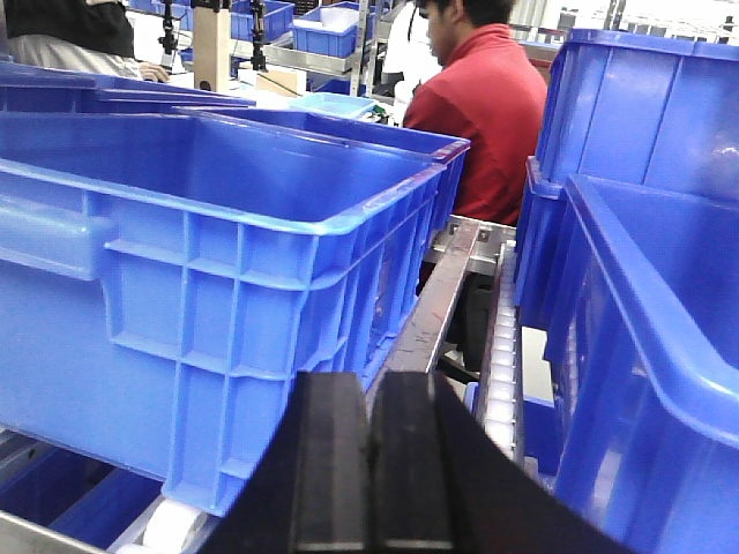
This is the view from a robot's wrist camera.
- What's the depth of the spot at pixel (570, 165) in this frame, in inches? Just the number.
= 24.1
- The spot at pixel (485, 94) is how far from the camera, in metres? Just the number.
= 1.077
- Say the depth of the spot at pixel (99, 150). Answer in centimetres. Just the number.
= 52.3
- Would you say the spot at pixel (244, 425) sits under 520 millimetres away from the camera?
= yes
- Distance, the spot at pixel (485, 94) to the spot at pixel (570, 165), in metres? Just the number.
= 0.507
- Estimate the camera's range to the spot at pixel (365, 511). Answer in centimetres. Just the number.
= 7.8
